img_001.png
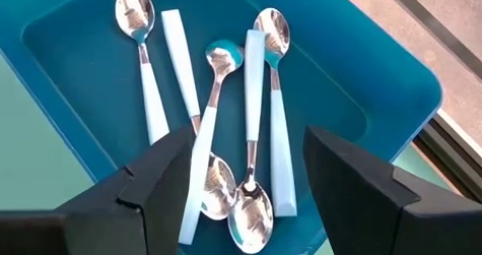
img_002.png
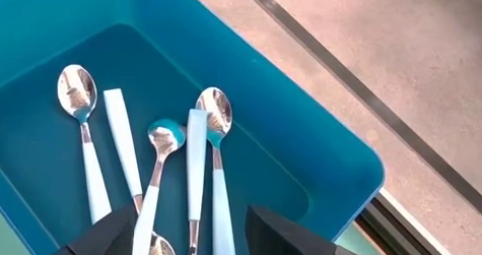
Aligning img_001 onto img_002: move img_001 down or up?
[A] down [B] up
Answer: A
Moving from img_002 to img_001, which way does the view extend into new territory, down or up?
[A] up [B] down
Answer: B
